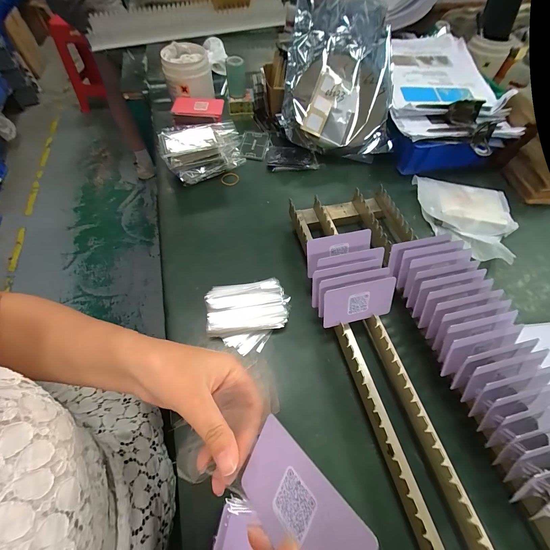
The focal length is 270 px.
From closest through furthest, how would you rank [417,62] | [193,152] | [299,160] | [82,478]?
[82,478]
[193,152]
[299,160]
[417,62]

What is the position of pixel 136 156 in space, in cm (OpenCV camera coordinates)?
(-77.6, -66.1, 148.4)

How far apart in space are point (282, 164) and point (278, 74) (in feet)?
0.73

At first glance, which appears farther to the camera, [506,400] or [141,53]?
[141,53]

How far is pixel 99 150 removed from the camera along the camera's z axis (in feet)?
5.55

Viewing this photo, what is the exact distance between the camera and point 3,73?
5.286 ft

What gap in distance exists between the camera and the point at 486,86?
54.6 cm

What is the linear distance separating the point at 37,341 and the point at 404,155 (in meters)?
0.60

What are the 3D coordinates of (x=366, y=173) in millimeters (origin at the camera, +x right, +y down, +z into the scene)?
(177, -198, 516)

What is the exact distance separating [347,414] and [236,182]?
0.41m

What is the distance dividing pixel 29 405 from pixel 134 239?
1.28 metres

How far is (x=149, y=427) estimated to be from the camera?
14.49 inches

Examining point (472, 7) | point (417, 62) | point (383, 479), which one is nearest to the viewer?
point (383, 479)

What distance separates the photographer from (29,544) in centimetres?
15.9

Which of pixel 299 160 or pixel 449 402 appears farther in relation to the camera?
pixel 299 160

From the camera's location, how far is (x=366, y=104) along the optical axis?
0.48 meters

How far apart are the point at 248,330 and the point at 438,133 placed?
0.46 m

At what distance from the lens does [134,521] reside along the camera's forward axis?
29.3cm

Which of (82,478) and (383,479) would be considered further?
(383,479)

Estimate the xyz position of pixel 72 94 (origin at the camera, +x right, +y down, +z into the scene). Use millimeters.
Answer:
(-1510, -1347, 1978)

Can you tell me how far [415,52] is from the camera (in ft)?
1.95

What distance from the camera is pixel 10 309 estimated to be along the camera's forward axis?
273 mm

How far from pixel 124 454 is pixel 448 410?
0.39 metres
